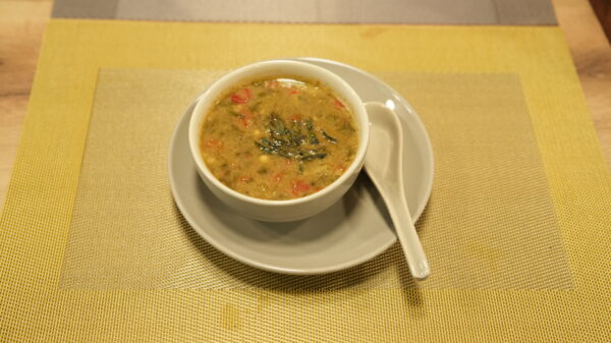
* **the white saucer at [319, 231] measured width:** 15.9 centimeters
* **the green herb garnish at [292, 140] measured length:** 5.3 centimeters
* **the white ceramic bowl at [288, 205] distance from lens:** 43.4 centimeters
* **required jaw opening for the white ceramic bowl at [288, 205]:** 10.9 centimeters
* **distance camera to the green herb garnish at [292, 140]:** 46.9 centimeters
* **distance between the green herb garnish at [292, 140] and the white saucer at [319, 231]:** 6.2 centimeters
